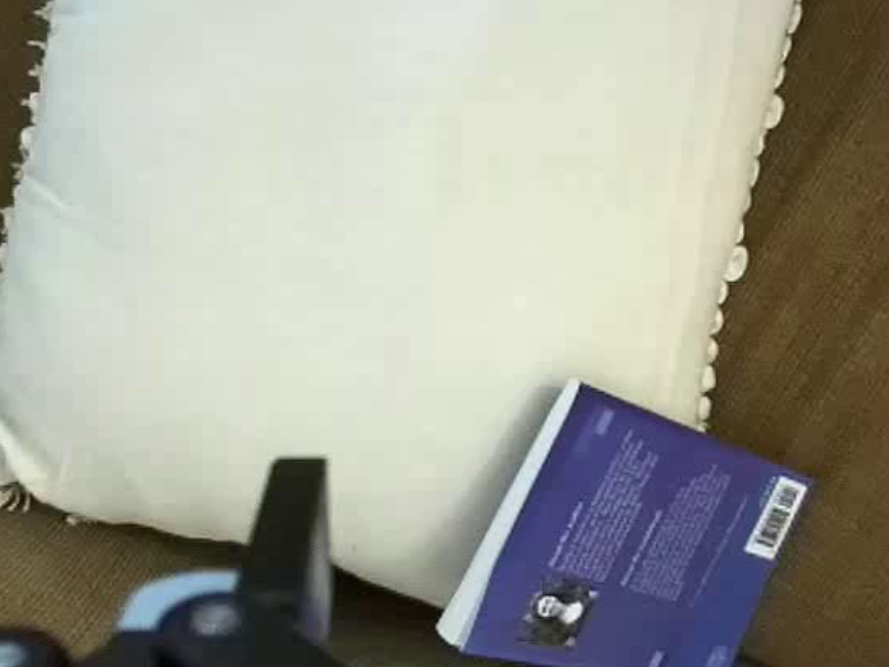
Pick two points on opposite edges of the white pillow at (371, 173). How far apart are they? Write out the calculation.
True size ≈ 40.5 cm
Endpoints: (32, 105), (739, 248)
Apparent size = √((739 - 32)² + (248 - 105)²) = 721 px
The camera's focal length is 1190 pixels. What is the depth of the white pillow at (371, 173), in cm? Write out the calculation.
Depth = focal length · true size / apparent size = 1190 · 40.5 / 721 = 66.8 cm
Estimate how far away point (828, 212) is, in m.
0.702
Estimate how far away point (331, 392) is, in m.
0.638
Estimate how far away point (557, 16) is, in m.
0.611
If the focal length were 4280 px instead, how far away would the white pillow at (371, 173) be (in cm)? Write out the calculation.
Depth = focal length · true size / apparent size = 4280 · 40.5 / 721 = 240.4 cm
